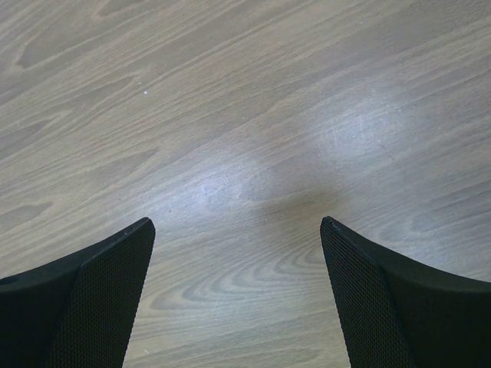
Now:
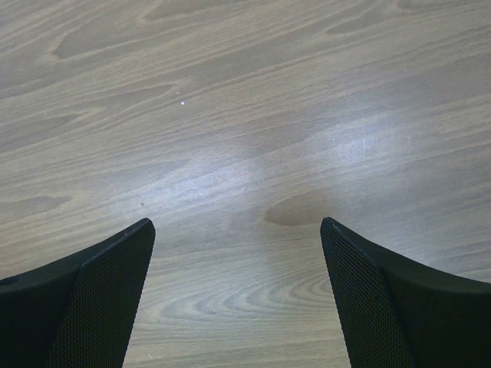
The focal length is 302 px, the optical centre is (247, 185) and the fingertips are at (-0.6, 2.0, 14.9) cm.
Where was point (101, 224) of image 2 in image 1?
[84, 224]
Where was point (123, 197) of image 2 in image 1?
[100, 195]
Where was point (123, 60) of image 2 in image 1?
[84, 60]
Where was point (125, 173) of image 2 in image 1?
[99, 171]
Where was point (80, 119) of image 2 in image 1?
[51, 124]
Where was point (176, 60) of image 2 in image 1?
[134, 51]
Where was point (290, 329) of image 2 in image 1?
[280, 306]
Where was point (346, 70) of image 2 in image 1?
[302, 33]
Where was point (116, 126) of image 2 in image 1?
[86, 126]
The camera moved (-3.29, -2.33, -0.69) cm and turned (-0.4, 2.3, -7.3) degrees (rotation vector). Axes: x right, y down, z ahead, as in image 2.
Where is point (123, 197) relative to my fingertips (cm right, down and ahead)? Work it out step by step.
In image 1: (100, 195)
Lens distortion: small
Without the rotation = (100, 195) rotated by (0.4, -2.3, 7.3) degrees = (85, 173)
Shift in x = 85 − 123 = -38 px
Pixels from centre = 85 − 247 = -162 px
Depth = (focal length × move right − pixels from centre × move ahead) ÷ shift = (302 × (-3.29) − (-162) × (-0.69)) ÷ (-38) = (-993.58 − 111.78) ÷ (-38) = -1105.36 ÷ (-38) = 29.1 cm
Right of the camera = (x − centre x) × depth ÷ focal length = (123 − 247) × 29.1 ÷ 302 = -11.9 cm
Down from the camera = (y − centre y) × depth ÷ focal length = (197 − 185) × 29.1 ÷ 302 = 1.2 cm
Offset = (right, down, depth) − fingertips = (-11.9, 1.2, 29.1) − (-0.6, 2.0, 14.9) = (-11.3, -0.8, 14.2) cm
Is that point where the fingertips would close? no
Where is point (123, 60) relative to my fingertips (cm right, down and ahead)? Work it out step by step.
In image 1: (84, 60)
Lens distortion: small
Without the rotation = (84, 60) rotated by (0.4, -2.3, 7.3) degrees = (85, 34)
Shift in x = 85 − 123 = -38 px
Pixels from centre = 85 − 247 = -162 px
Depth = (focal length × move right − pixels from centre × move ahead) ÷ shift = (302 × (-3.29) − (-162) × (-0.69)) ÷ (-38) = (-993.58 − 111.78) ÷ (-38) = -1105.36 ÷ (-38) = 29.1 cm
Right of the camera ≈ -12.2 cm
Down from the camera ≈ -12.2 cm
Offset = (right, down, depth) − fingertips = (-12.2, -12.2, 29.1) − (-0.6, 2.0, 14.9) = (-11.6, -14.2, 14.2) cm
Is that point where the fingertips would close? no
